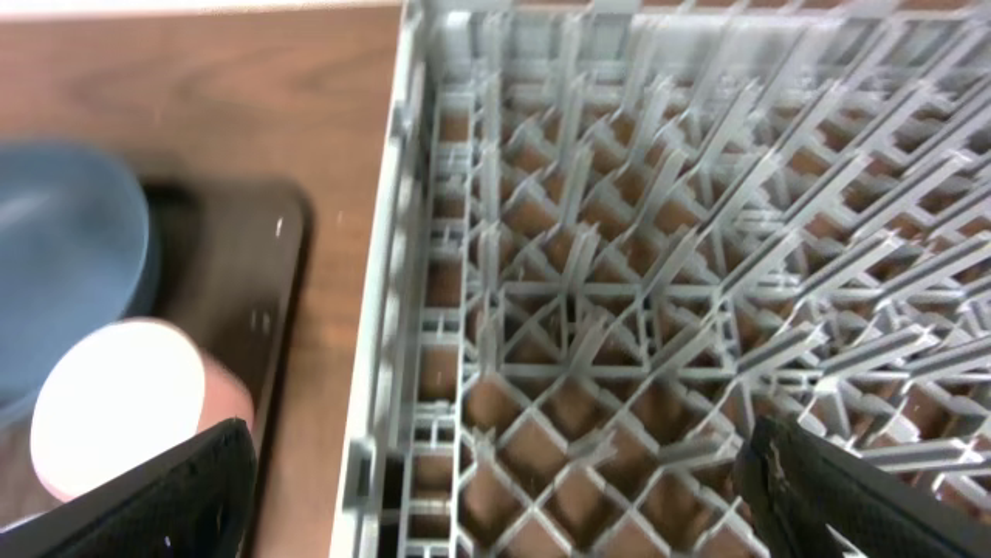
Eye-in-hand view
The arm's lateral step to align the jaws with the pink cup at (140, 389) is 16.5 centimetres left.
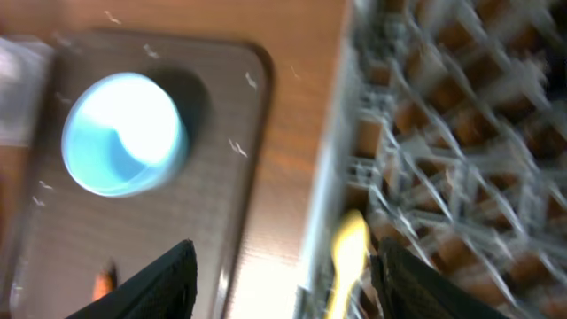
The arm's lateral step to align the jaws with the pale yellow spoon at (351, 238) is 5.7 centimetres right.
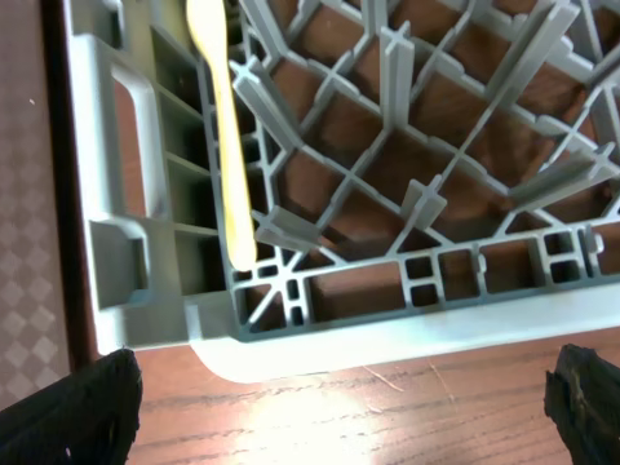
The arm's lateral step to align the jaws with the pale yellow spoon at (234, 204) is 5.1 centimetres left.
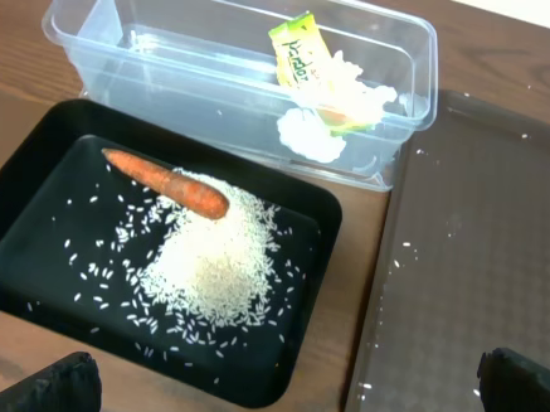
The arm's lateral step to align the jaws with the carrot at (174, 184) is 9.8 centimetres left.
